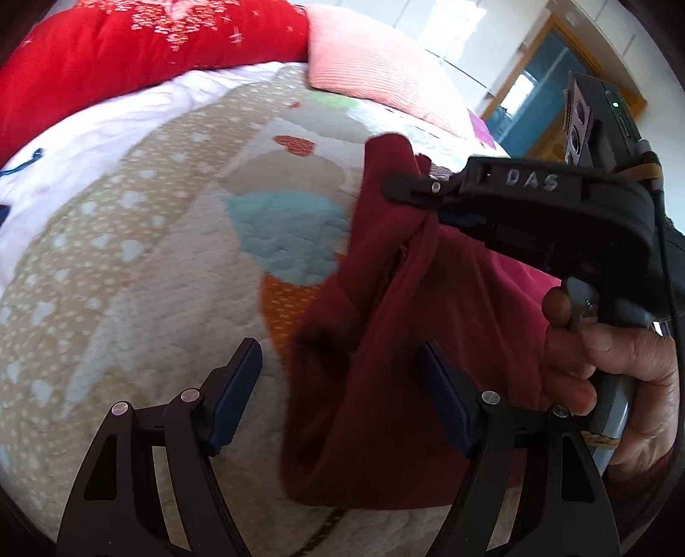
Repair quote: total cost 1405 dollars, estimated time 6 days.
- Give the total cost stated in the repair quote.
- 1405 dollars
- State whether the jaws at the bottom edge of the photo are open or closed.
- They are open.
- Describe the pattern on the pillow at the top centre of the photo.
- It has thin pink and white stripes.
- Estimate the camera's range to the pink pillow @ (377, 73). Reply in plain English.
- The pink pillow @ (377, 73) is at a depth of 364 mm.
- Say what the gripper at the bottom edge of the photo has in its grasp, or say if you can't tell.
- Nothing clearly gripped
